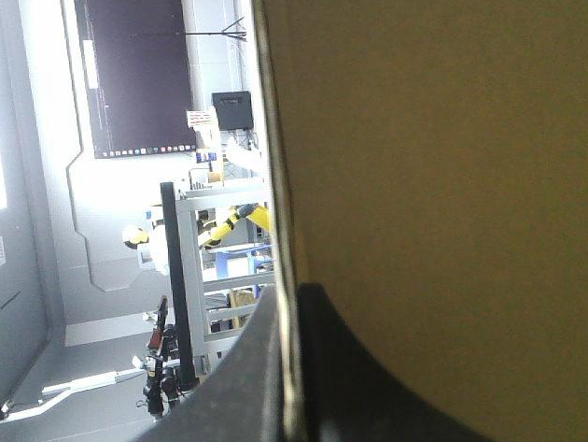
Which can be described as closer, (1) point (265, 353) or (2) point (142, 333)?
(1) point (265, 353)

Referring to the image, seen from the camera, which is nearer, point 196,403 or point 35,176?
point 196,403

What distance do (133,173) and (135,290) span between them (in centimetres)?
118.4

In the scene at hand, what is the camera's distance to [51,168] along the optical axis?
426.5 cm

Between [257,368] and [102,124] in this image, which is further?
[102,124]

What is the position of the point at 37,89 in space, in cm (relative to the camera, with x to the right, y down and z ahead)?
(-229.4, -118.2, 409.6)

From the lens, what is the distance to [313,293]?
0.110 m

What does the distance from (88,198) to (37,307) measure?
1.135 meters

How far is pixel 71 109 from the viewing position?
164.74 inches

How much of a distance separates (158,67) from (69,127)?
98.2 cm

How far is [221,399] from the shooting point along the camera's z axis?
7.1 centimetres

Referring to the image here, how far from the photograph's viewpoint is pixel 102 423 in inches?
149.71

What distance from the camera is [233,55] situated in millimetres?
4363

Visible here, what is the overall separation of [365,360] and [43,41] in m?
4.805

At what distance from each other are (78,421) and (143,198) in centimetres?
195.5

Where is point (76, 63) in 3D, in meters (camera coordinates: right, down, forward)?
(-1.941, -1.409, 4.063)

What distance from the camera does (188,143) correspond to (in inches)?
173.00

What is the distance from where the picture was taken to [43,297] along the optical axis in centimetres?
445.5

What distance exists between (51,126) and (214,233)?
6.964ft

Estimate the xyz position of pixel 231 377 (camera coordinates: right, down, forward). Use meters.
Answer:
(-0.010, 0.026, 0.078)

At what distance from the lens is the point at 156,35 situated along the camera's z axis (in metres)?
4.135
